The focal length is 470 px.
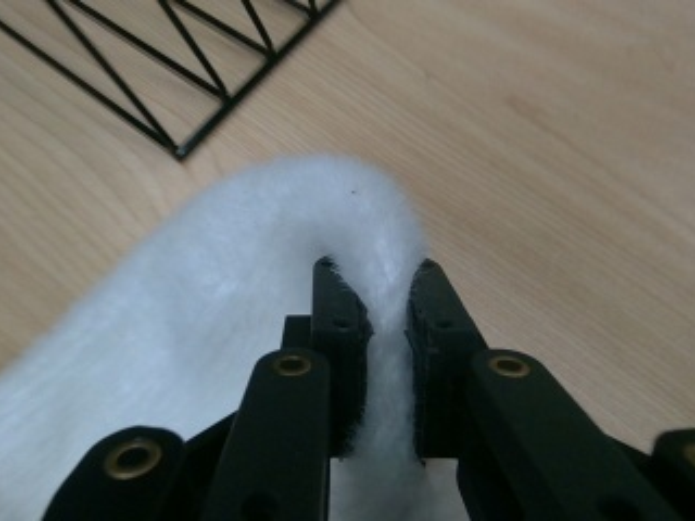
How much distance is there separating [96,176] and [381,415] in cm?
17.2

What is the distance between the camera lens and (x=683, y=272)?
17.9cm

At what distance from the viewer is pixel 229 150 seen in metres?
0.20

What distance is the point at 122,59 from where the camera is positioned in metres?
0.22

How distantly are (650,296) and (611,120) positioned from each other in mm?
77

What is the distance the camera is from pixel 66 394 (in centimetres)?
16.7

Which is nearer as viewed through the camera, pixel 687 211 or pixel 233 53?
pixel 687 211

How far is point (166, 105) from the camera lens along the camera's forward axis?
0.690 feet

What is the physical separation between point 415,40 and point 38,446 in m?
0.23

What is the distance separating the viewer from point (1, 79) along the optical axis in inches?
8.60

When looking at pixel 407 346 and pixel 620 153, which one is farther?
pixel 620 153

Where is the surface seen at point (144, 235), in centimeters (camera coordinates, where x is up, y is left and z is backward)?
(1.0, 8.3, -18.9)

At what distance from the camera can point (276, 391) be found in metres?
0.06

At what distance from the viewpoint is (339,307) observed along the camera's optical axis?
8.8 centimetres

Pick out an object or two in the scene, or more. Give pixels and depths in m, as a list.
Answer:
- white fabric (378, 283): 0.100 m

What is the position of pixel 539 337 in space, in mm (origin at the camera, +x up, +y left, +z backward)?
(-28, -69, -172)

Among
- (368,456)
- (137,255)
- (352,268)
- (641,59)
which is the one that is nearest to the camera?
(368,456)

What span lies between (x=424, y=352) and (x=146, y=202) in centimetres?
15.5
